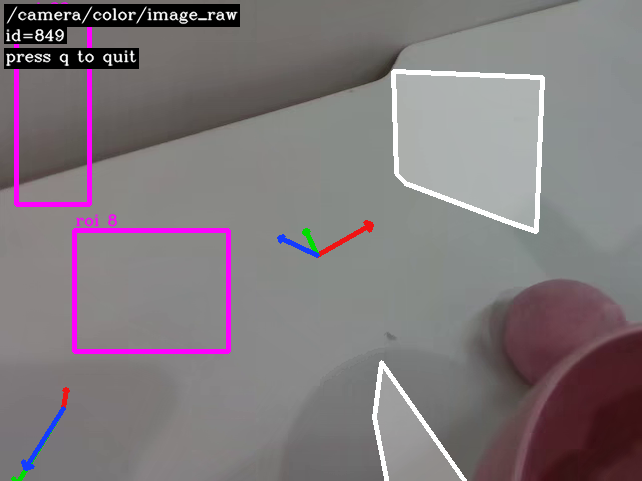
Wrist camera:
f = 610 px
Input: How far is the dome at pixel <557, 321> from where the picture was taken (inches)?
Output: 12.5
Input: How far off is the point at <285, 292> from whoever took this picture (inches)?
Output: 13.0
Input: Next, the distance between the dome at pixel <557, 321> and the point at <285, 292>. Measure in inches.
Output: 5.6
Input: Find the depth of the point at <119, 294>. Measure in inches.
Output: 11.9
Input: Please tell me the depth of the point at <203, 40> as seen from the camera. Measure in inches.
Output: 13.8
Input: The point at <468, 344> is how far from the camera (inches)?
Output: 13.5
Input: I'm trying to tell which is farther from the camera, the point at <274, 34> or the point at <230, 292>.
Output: point at <274, 34>
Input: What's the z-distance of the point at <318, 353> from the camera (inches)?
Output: 12.3
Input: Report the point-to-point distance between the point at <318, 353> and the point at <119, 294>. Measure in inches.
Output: 4.1
